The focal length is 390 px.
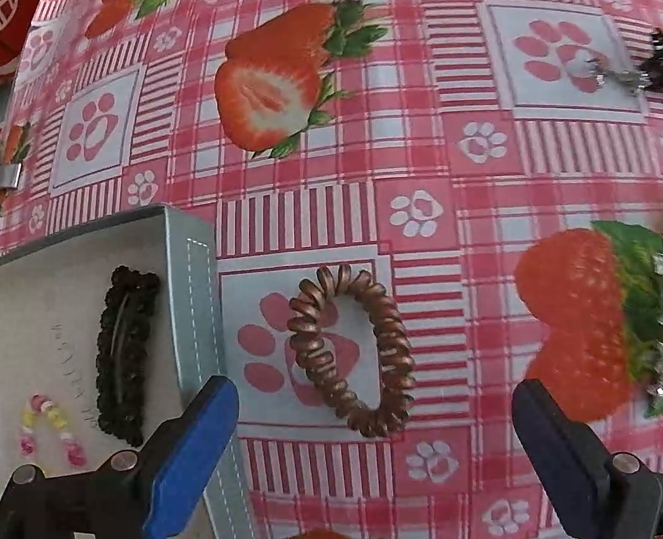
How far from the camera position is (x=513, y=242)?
0.441ft

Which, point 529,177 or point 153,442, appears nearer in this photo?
point 153,442

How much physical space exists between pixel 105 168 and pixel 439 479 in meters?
0.22

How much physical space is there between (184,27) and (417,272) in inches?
7.51

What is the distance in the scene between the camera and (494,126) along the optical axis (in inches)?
5.53

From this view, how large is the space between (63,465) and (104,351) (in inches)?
3.54

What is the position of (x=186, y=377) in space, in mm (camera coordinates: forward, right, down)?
(122, -50, 36)

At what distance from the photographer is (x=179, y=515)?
72 mm

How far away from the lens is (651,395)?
11.3 cm

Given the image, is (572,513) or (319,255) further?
(319,255)

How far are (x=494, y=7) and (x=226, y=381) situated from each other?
0.654ft

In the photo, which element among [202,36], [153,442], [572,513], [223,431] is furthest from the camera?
[202,36]

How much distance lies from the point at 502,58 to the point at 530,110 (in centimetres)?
2.9

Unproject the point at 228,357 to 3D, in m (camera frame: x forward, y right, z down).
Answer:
(0.154, -0.043, 0.036)

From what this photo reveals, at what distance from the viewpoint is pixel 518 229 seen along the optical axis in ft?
0.44

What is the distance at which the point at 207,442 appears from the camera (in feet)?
0.32

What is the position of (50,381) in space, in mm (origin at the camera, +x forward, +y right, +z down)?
(171, -160, 61)

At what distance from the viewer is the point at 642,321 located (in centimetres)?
11.8

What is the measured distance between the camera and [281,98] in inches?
6.40

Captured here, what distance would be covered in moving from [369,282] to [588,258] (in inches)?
3.38

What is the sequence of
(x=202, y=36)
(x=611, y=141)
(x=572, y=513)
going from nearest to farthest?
(x=572, y=513), (x=611, y=141), (x=202, y=36)

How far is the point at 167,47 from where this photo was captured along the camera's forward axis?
0.607ft

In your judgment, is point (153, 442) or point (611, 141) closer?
point (153, 442)
